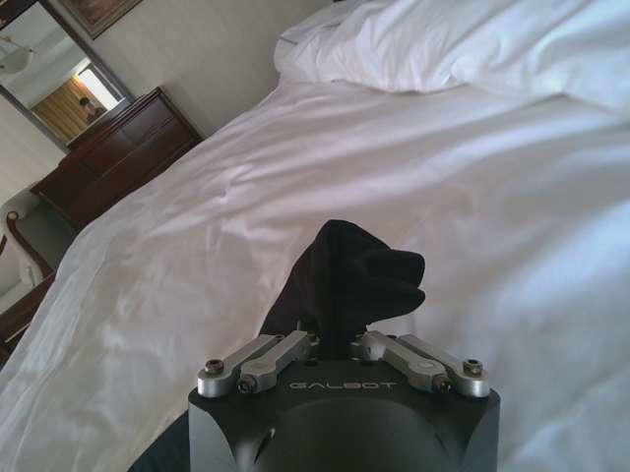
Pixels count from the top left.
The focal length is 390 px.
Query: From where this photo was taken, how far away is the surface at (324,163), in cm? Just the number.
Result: 61.8
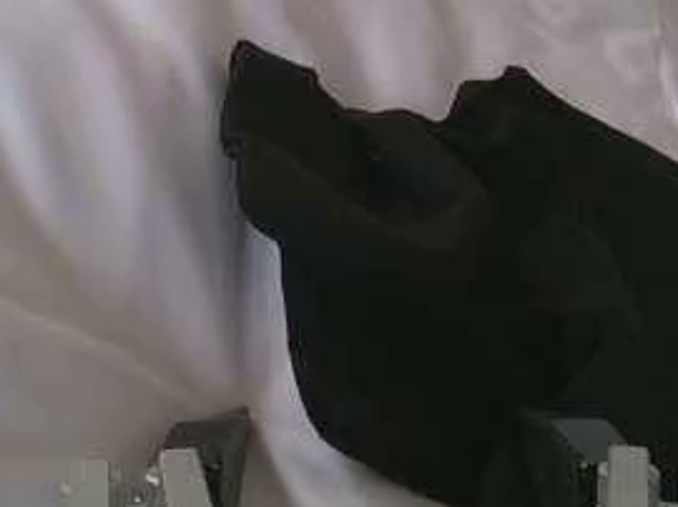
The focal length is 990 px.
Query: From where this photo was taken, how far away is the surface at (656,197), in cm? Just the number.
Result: 37.1
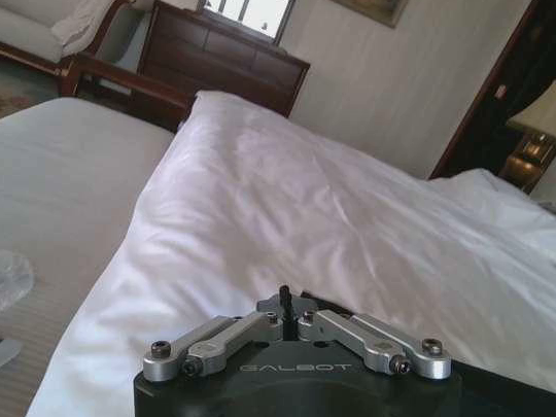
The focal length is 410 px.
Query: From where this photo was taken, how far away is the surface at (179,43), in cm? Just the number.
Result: 281.7
